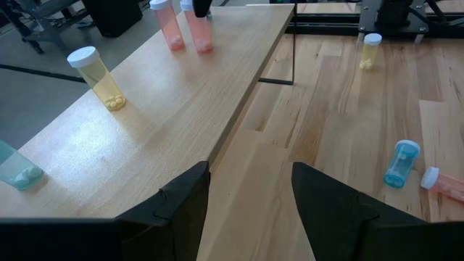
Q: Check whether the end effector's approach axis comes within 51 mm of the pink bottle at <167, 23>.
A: No
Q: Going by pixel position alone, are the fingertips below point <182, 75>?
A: Yes.
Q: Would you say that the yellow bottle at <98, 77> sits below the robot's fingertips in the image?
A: No.
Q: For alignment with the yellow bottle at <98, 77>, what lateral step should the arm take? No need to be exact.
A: Roughly 142 mm to the left for the yellow bottle at <98, 77>.
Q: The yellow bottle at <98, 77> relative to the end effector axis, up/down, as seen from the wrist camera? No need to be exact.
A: Offset is 28 mm up.
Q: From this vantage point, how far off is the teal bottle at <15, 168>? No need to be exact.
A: The depth is 188 mm.
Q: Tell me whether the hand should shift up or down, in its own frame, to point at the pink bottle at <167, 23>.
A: In the gripper's own frame, pointing straight at the pink bottle at <167, 23> requires the gripper to move up.
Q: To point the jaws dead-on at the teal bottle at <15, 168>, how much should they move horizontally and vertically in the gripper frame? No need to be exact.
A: To line the gripper up with the teal bottle at <15, 168> in its own frame, it should move 187 mm to the left and 36 mm down.
